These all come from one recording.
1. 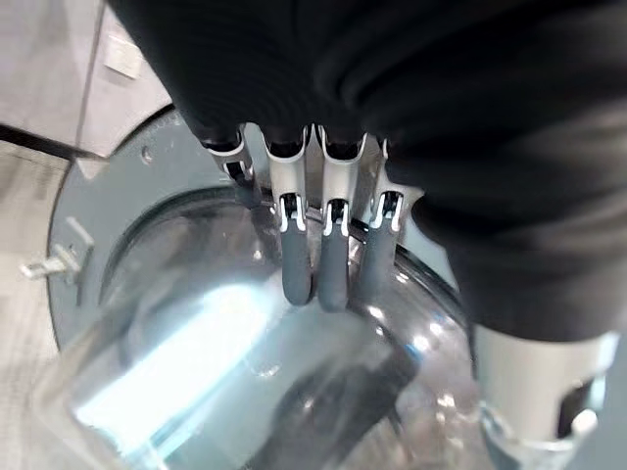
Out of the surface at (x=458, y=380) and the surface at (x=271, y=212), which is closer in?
surface at (x=458, y=380)
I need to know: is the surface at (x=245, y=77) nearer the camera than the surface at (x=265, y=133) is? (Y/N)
Y.
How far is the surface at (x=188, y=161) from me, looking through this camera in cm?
20.0
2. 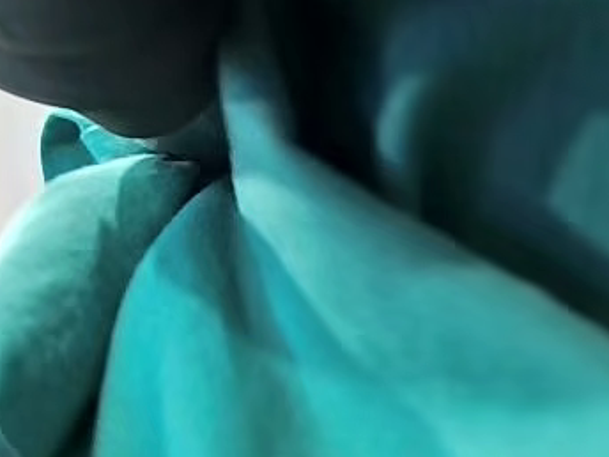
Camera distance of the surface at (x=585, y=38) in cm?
6.4
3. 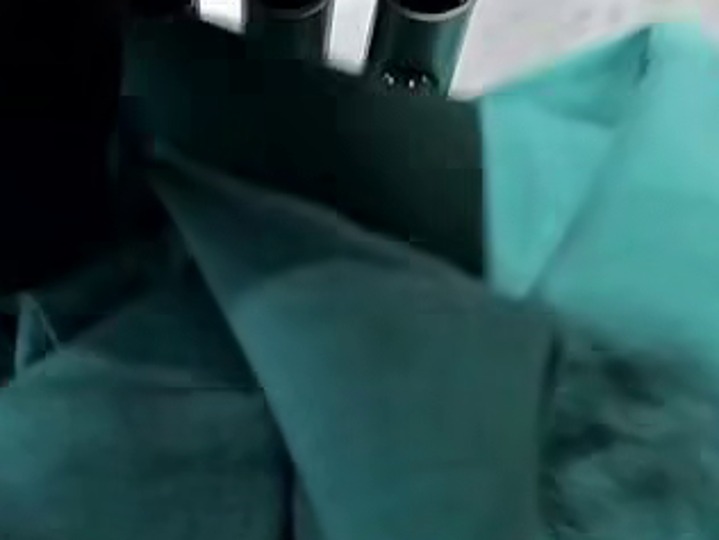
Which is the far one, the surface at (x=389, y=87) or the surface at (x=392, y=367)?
surface at (x=389, y=87)
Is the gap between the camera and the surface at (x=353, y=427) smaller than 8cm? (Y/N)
Y.
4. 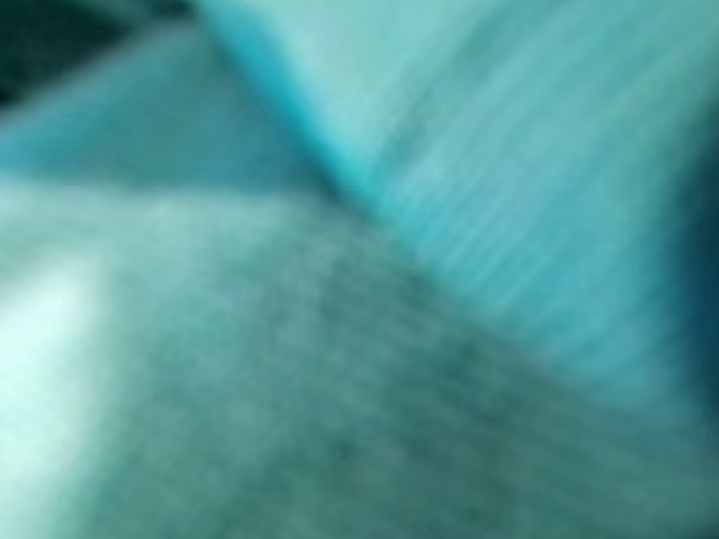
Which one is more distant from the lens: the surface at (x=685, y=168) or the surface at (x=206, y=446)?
surface at (x=685, y=168)
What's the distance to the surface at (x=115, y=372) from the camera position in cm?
3.2
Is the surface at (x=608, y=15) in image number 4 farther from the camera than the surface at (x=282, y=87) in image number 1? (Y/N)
N.
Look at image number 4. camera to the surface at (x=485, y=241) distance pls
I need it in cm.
3.5
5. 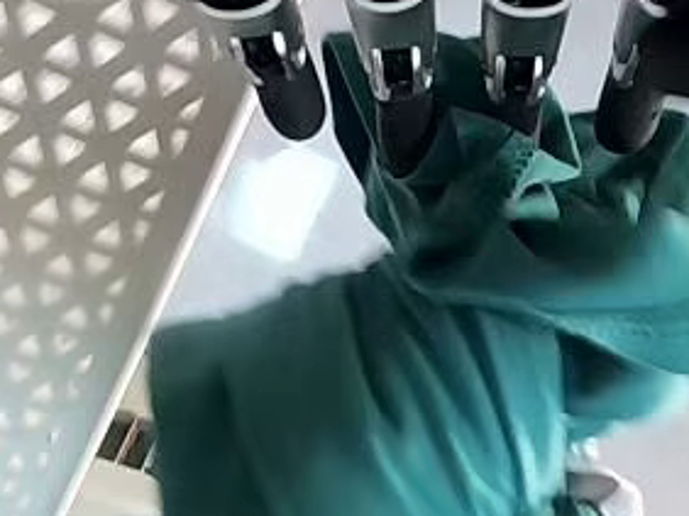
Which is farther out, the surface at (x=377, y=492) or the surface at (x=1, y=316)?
surface at (x=1, y=316)
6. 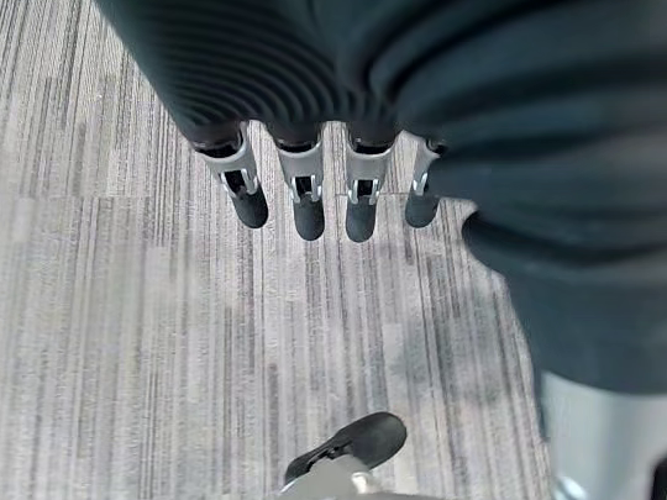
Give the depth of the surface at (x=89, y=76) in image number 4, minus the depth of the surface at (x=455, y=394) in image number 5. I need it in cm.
-11.4
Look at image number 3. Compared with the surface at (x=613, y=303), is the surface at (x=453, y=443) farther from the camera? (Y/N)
N.
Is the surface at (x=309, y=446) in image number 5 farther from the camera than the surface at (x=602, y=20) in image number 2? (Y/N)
Y.
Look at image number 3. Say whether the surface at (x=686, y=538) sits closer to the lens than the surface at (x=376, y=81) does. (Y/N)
Y.
